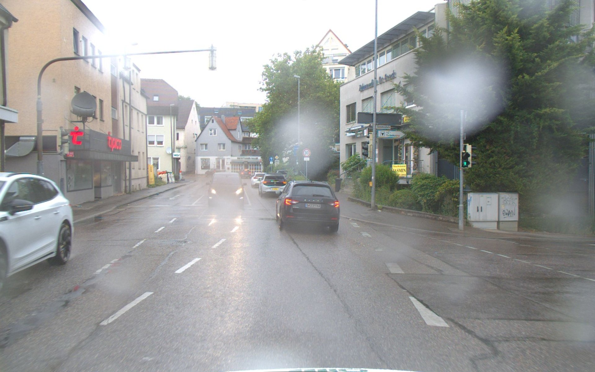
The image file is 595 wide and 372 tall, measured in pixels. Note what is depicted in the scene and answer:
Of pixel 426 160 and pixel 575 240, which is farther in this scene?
pixel 426 160

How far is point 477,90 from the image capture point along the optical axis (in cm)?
1923

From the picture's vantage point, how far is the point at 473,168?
67.3ft

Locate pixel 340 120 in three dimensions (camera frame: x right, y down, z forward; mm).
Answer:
(3339, -5226, 43694)

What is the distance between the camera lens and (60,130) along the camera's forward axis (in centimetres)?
1864

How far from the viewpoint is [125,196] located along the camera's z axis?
102ft

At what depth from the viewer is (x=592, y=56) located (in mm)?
21381

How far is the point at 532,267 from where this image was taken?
1007 centimetres

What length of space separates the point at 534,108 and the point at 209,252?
50.3 ft

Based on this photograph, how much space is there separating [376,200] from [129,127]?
67.3 feet

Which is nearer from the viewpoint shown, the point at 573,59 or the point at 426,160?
the point at 573,59

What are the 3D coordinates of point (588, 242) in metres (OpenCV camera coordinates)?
(10.63, 2.11, 18.59)

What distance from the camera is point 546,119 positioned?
19.4m

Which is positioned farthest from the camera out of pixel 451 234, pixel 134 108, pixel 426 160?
pixel 134 108

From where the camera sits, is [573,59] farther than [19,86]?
No

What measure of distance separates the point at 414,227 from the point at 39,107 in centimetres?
1462

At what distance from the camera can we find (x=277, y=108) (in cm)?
5244

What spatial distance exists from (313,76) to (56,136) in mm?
31738

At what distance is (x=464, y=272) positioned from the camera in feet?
30.3

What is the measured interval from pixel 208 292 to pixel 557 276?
6472mm

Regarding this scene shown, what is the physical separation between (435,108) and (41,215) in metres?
17.0

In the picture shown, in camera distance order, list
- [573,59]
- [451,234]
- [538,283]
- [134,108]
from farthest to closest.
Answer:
1. [134,108]
2. [573,59]
3. [451,234]
4. [538,283]

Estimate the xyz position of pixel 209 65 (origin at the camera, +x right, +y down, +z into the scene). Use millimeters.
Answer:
(-3709, -4447, 19848)
